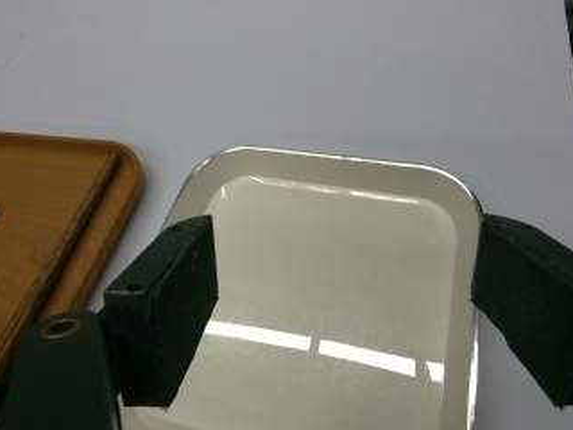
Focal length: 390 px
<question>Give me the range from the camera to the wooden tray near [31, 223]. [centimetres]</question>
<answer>Along the camera's viewing axis, the wooden tray near [31, 223] is 24.0 cm out.</answer>
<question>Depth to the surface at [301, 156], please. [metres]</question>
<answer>Measured from the camera, the surface at [301, 156] is 0.206 m away.</answer>
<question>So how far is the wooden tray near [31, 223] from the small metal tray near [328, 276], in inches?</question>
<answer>As the crow flies, the wooden tray near [31, 223] to the small metal tray near [328, 276] is 7.1 in.</answer>
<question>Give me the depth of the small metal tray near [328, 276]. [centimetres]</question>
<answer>Along the camera's viewing axis, the small metal tray near [328, 276] is 18.6 cm out.</answer>
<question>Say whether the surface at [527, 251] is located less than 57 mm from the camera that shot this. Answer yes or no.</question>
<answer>No</answer>
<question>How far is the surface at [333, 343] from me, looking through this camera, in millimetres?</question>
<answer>The surface at [333, 343] is at a depth of 169 mm.</answer>
